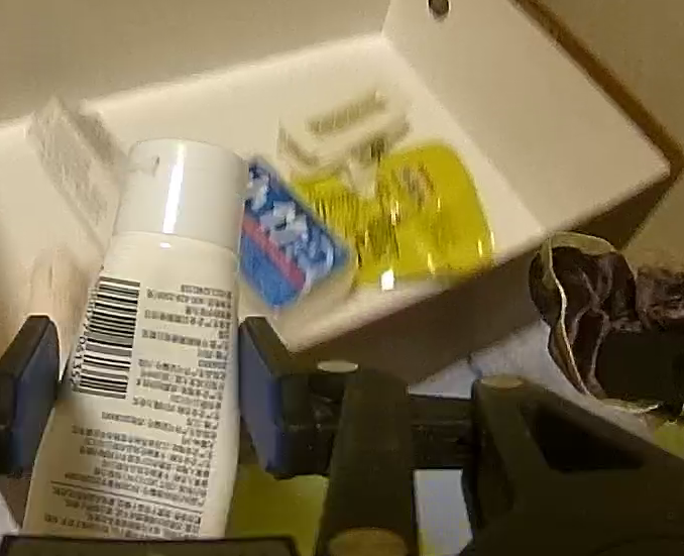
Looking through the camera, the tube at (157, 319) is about 6 in away.
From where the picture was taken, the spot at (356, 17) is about 20 in away.
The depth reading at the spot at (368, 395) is 4 in.
